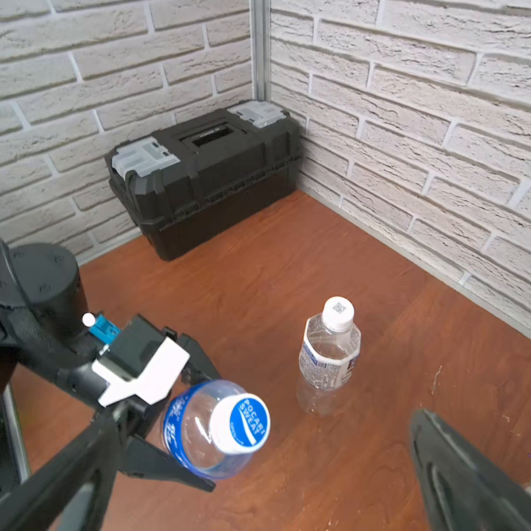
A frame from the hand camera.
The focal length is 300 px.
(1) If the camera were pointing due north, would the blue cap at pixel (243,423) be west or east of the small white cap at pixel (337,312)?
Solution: west
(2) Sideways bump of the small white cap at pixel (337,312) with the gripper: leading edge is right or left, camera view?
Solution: right
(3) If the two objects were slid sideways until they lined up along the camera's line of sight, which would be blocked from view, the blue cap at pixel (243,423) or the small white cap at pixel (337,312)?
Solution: the small white cap
